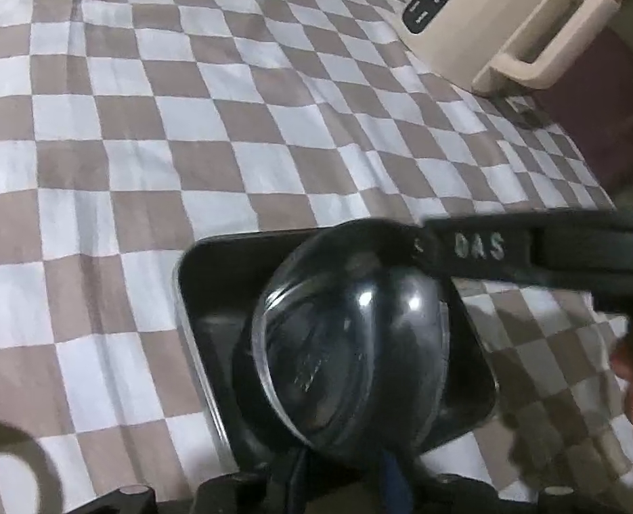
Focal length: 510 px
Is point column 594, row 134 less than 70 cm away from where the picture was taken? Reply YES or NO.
NO
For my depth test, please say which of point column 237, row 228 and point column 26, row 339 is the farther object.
point column 237, row 228
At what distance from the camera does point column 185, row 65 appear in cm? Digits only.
32.4
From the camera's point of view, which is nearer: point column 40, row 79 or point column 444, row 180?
point column 40, row 79
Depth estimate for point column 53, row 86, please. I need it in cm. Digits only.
26.6
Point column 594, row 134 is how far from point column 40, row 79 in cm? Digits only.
197.4
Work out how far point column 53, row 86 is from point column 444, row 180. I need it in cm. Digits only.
28.2
